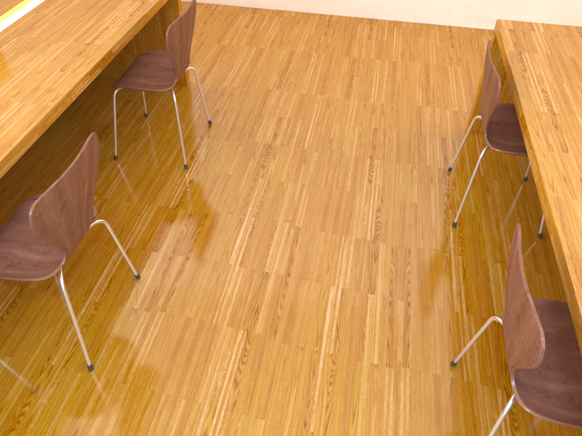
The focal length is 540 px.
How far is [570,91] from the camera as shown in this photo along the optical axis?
2.05m

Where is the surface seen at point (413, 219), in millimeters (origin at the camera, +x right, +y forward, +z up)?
(542, 2390, -7)

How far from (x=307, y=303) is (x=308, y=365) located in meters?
0.27

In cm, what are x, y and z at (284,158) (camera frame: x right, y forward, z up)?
(-3, 270, 30)

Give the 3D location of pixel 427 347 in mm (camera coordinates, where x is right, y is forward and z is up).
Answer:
(478, 1897, -453)

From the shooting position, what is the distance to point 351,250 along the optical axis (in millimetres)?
2238

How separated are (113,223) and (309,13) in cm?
255

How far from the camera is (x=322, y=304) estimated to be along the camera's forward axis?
6.65 feet

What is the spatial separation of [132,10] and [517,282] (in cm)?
212

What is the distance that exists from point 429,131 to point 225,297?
154 cm

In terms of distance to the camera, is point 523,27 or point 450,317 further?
point 523,27

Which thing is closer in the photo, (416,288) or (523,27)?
(416,288)

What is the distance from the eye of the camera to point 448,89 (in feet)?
10.7

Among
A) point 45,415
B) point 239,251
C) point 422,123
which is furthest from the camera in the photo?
point 422,123

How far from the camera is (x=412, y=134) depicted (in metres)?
2.89

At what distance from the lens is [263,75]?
3349 millimetres

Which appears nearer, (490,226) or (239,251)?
(239,251)

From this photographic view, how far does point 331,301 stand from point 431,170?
3.23 ft

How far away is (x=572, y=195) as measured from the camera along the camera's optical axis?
62.2 inches

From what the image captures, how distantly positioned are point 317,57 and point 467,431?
2568 mm

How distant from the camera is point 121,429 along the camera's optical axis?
165cm

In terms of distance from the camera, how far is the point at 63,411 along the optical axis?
5.54ft

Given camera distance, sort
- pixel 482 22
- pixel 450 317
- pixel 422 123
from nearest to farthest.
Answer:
pixel 450 317 → pixel 422 123 → pixel 482 22
